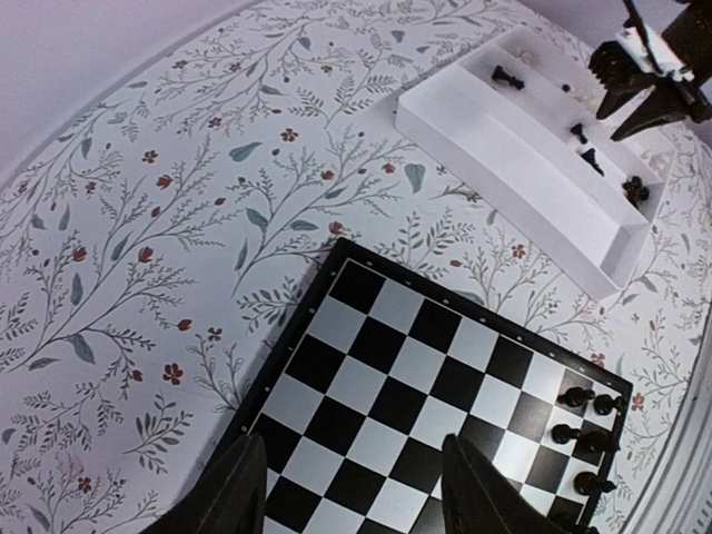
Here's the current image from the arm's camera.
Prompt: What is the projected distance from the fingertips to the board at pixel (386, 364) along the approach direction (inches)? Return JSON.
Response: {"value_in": 5.3}

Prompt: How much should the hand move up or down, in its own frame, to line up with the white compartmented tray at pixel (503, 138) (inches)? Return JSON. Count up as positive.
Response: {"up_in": 1.9}

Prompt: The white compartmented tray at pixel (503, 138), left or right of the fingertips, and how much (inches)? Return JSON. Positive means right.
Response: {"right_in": 6.1}

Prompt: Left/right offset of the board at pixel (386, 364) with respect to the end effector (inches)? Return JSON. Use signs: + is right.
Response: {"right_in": 0.9}

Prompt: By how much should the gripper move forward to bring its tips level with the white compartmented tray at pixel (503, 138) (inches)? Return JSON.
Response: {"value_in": 12.5}

